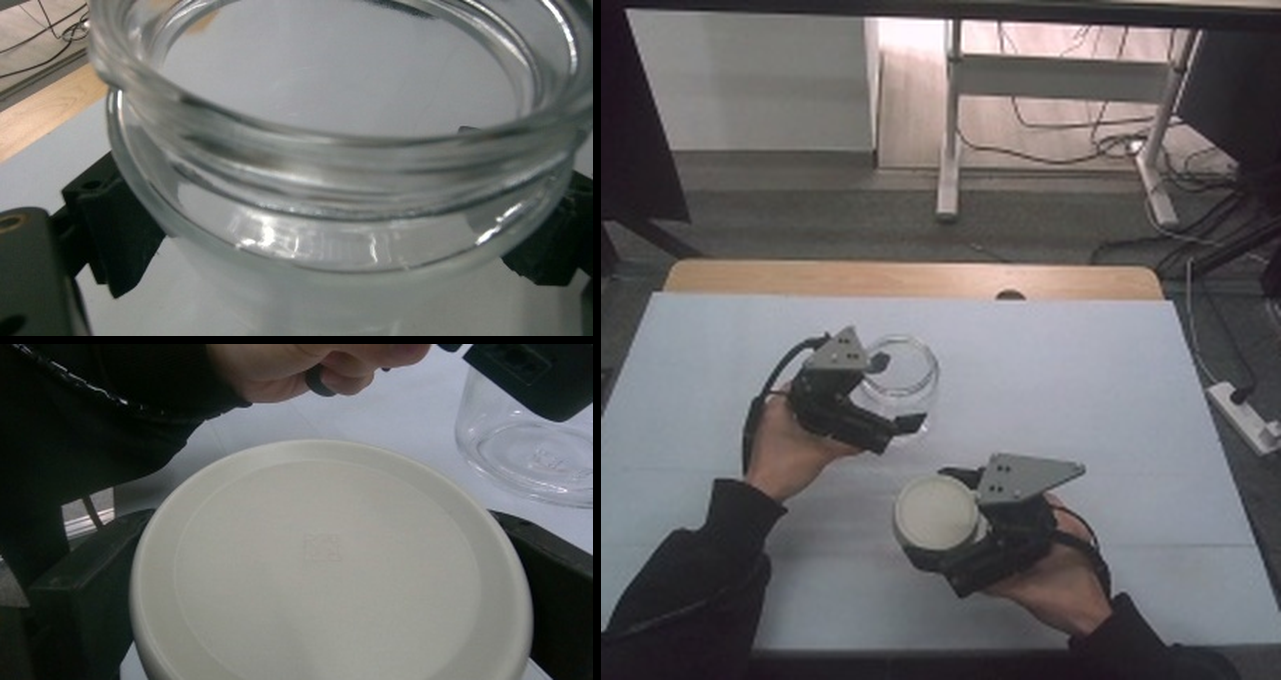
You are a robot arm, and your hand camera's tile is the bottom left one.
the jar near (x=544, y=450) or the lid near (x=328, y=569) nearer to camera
The lid
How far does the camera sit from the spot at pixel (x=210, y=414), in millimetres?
About 233 millimetres
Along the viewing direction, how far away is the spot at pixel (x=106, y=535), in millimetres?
About 74 millimetres
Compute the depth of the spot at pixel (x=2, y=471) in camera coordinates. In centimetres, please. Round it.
About 23 centimetres
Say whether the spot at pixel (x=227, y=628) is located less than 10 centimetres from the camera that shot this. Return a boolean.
True
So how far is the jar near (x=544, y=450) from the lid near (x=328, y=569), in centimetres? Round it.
About 33 centimetres
